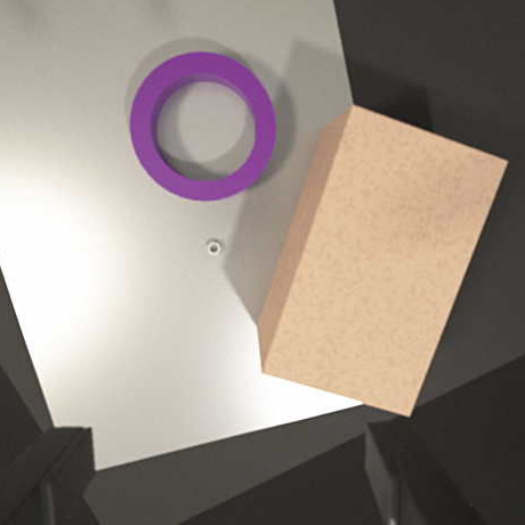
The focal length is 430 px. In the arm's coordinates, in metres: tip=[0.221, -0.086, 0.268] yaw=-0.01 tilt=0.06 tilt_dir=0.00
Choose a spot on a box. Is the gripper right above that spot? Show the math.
Box: pixel (374, 259)
Going straight down, the gripper lands at: (239, 264)
Gap right in the image ≈ 0.084 m
Gap up in the image ≈ 0.016 m
Image right, in the arm's axes = (cos(yaw), sin(yaw)) = (cos(-0.01), sin(-0.01)) = (1.000, -0.010)
Image up, in the arm's axes = (-sin(yaw), cos(yaw)) = (0.010, 1.000)
Move = gap right * image right + gap up * image up = 0.084 * (1.000, -0.010) + 0.016 * (0.010, 1.000) = (0.084, 0.015) m
Goal = tip + move = (0.221, -0.086) + (0.084, 0.015) = (0.305, -0.071) m
Length of the move = sqrt(0.084^2 + 0.015^2) = 0.085 m
Lined up (within 0.02 m)? 0.085 >= 0.02, so no
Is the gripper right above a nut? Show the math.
Nut: pixel (217, 244)
Going straight down, the gripper lands at: (239, 264)
Gap right in the image ≈ -0.016 m
Gap up in the image ≈ 0.017 m
Image right, in the arm's axes = (cos(yaw), sin(yaw)) = (cos(-0.01), sin(-0.01)) = (1.000, -0.010)
Image up, in the arm's axes = (-sin(yaw), cos(yaw)) = (0.010, 1.000)
Move = gap right * image right + gap up * image up = -0.016 * (1.000, -0.010) + 0.017 * (0.010, 1.000) = (-0.016, 0.017) m
Goal = tip + move = (0.221, -0.086) + (-0.016, 0.017) = (0.205, -0.069) m
Length of the move = sqrt((-0.016)^2 + 0.017^2) = 0.023 m
Lined up (within 0.02 m)? 0.023 >= 0.02, so no
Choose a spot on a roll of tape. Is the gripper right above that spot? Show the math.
Roll of tape: pixel (172, 82)
Going straight down, the gripper lands at: (239, 264)
Gap right in the image ≈ -0.042 m
Gap up in the image ≈ 0.137 m
Image right, in the arm's axes = (cos(yaw), sin(yaw)) = (cos(-0.01), sin(-0.01)) = (1.000, -0.010)
Image up, in the arm's axes = (-sin(yaw), cos(yaw)) = (0.010, 1.000)
Move = gap right * image right + gap up * image up = -0.042 * (1.000, -0.010) + 0.137 * (0.010, 1.000) = (-0.041, 0.137) m
Goal = tip + move = (0.221, -0.086) + (-0.041, 0.137) = (0.180, 0.051) m
Length of the move = sqrt((-0.041)^2 + 0.137^2) = 0.143 m
Lined up (within 0.02 m)? 0.143 >= 0.02, so no
